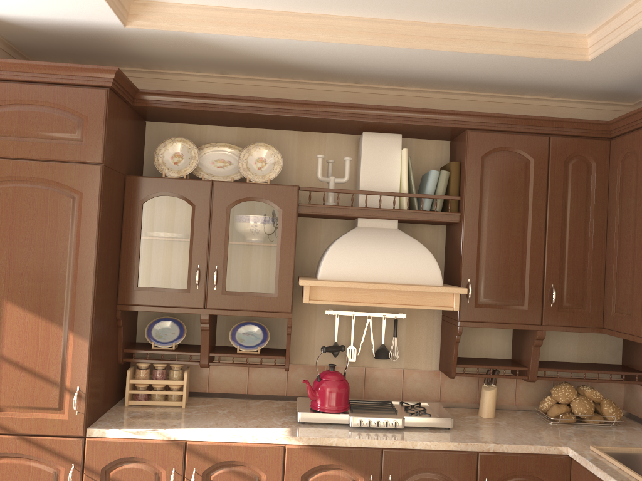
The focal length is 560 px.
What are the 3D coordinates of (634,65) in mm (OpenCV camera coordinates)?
(1376, -769, 2439)

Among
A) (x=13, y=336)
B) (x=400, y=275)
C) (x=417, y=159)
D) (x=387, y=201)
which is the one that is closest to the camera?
(x=13, y=336)

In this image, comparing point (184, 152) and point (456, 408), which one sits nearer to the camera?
point (184, 152)

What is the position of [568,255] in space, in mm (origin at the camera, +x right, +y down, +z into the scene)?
(1193, 74, 2682)

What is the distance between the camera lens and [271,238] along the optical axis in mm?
2614

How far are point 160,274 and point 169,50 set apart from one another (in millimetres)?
1035

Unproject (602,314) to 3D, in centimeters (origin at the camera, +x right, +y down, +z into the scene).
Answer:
(135, 36, 268)

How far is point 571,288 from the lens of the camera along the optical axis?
2.68m

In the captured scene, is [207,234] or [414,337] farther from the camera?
[414,337]

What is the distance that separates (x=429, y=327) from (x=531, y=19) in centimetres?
155

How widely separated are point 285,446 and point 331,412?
0.27 meters

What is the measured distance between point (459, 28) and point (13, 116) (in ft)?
6.20

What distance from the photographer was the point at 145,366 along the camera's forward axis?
2.66 m

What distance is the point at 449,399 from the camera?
9.59ft

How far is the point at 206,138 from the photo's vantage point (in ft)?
9.52

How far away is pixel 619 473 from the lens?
2081 millimetres

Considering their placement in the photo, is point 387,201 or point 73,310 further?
point 387,201

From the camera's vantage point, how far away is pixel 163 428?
232cm

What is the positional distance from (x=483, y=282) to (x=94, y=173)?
1806mm

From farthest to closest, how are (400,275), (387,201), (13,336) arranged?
1. (387,201)
2. (400,275)
3. (13,336)

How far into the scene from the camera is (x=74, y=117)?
2287mm

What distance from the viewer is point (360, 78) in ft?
9.25

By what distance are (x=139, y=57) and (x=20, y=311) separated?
1.30m
